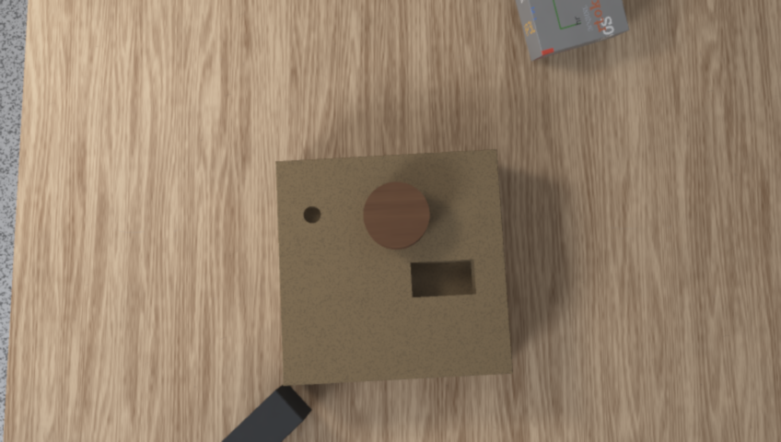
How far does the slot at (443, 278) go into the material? 2 centimetres.
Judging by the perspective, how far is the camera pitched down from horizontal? 83 deg.
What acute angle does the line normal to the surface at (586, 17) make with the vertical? 13 deg.
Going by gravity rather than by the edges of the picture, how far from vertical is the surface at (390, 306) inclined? 90 deg.
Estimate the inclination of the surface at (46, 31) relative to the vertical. 90 deg.
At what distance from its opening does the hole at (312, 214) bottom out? 1 centimetre.
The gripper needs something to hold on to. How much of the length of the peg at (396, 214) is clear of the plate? 2 centimetres.
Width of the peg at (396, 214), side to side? 5 centimetres.
